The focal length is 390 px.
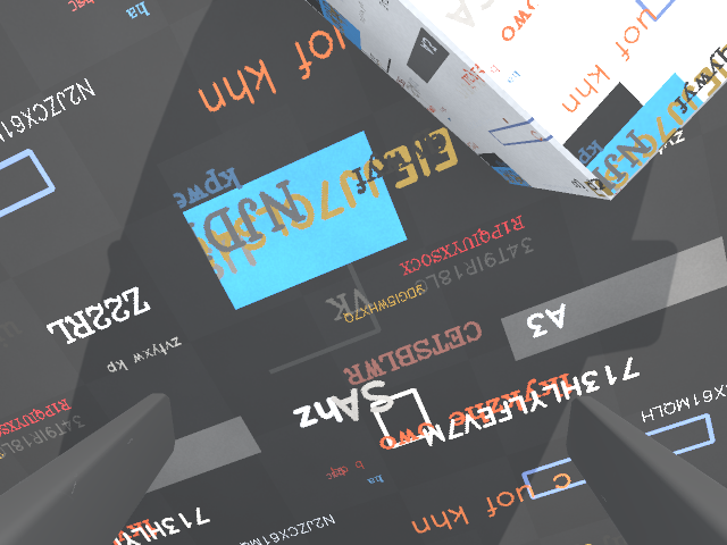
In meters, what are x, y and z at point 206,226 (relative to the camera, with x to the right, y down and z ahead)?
(-0.050, -0.015, 0.126)

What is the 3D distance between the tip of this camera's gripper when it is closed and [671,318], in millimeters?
109

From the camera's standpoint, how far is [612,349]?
0.445 ft

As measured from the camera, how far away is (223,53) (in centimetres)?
11.2

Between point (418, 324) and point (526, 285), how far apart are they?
3.8 cm

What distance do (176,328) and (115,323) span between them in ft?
0.069

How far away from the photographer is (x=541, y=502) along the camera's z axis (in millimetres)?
154

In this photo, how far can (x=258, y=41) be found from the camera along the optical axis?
11.1 centimetres

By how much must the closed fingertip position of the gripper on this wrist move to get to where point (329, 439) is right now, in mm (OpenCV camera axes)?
(-14, 24, 46)

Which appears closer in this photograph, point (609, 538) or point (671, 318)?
point (671, 318)

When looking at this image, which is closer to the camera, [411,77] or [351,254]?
[411,77]

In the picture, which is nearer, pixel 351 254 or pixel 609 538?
pixel 351 254

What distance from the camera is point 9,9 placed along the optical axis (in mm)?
110

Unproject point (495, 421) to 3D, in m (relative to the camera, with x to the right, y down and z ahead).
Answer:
(0.049, 0.055, 0.144)

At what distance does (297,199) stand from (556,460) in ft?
0.443

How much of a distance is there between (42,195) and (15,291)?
3.6cm

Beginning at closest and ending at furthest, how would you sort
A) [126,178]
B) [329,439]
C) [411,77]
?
1. [411,77]
2. [126,178]
3. [329,439]

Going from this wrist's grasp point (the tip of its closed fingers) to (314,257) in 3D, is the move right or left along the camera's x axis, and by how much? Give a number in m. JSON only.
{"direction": "left", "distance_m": 0.018}

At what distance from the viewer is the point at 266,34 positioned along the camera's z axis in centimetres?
11.1

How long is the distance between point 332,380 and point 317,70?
0.330 feet

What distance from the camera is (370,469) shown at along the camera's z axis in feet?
0.495

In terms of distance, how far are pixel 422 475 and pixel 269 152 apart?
129 millimetres

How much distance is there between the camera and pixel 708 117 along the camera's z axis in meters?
0.115

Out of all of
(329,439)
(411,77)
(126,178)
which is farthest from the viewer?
(329,439)

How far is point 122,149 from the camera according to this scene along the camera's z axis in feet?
0.393

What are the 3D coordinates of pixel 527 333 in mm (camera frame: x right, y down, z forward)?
(56, 21, 134)

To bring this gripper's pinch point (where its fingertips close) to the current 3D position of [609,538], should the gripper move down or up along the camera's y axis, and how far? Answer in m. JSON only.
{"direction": "down", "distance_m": 0.069}
